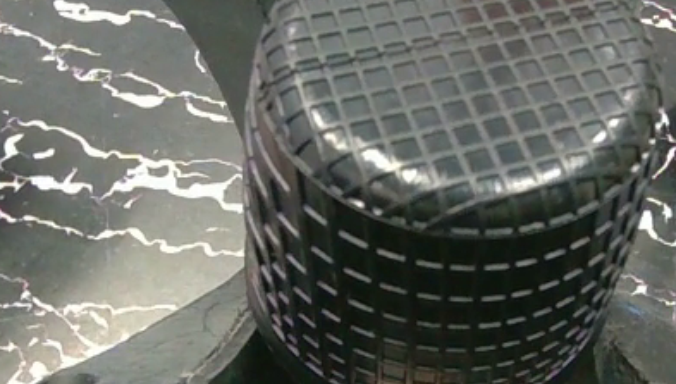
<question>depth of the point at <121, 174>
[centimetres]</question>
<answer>I'd estimate 45.2 cm.</answer>
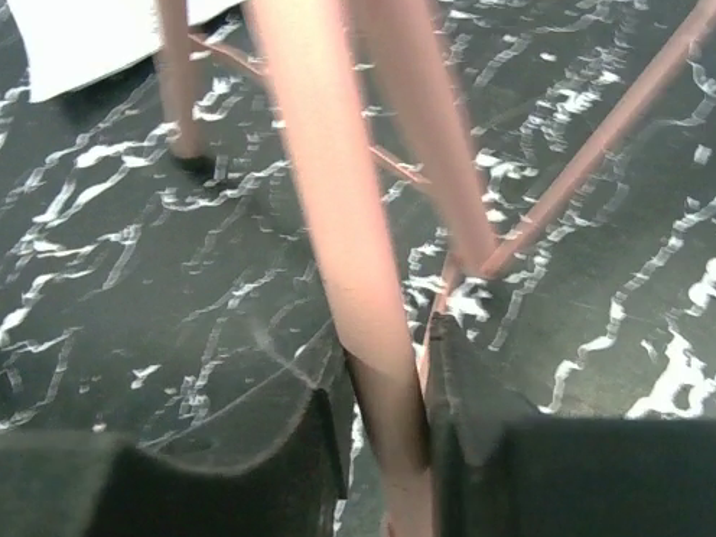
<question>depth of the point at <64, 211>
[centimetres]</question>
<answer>I'd estimate 41.1 cm.</answer>
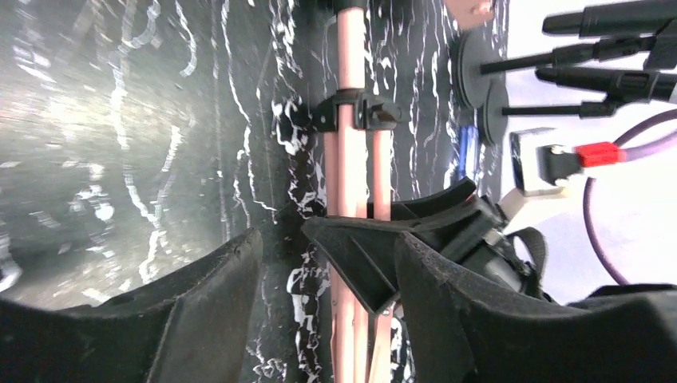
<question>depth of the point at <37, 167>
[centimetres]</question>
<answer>I'd estimate 15.6 cm.</answer>
